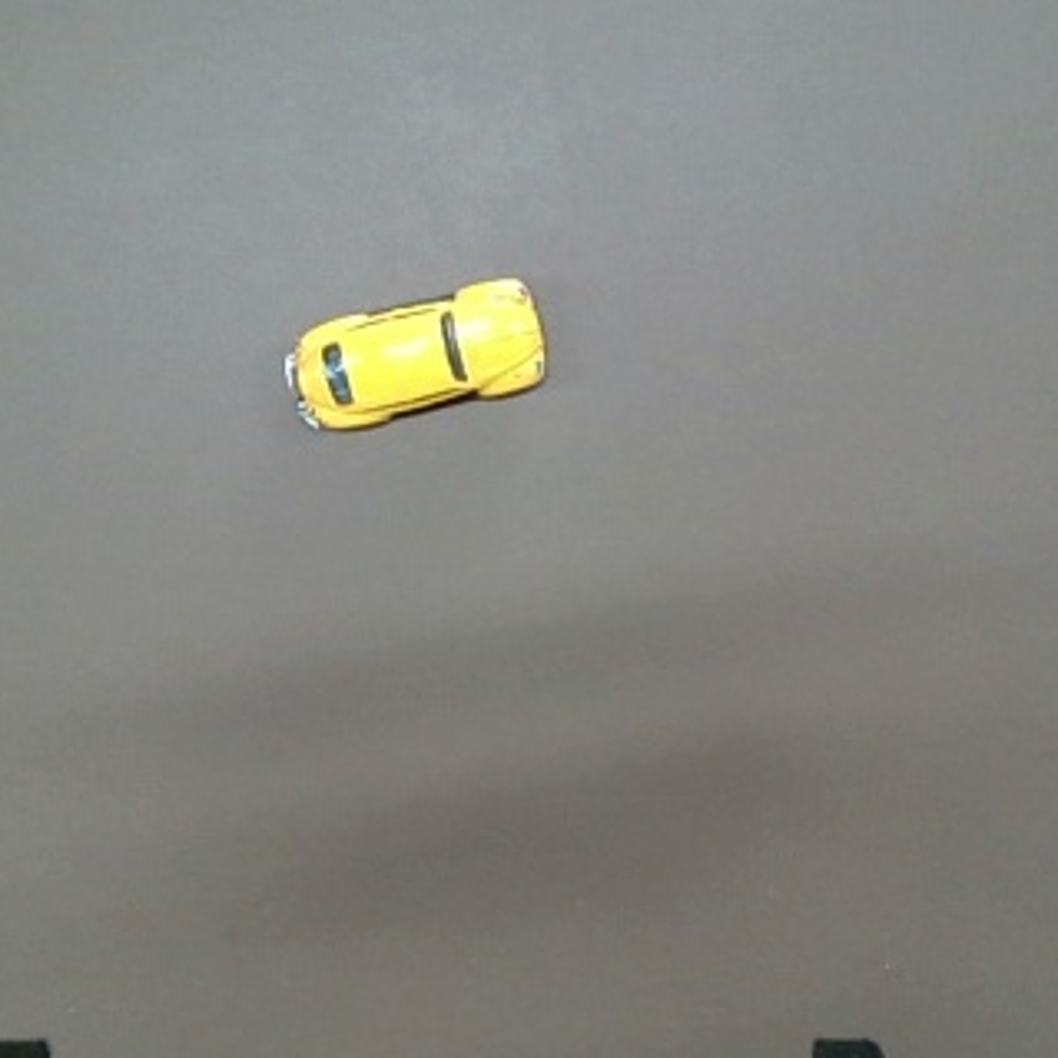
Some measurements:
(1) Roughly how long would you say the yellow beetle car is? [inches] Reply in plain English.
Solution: The real-world length of the yellow beetle car comes to approximately 4.3 inches.
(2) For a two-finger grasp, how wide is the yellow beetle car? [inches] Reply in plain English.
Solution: The width of the yellow beetle car is 1.7 inches.
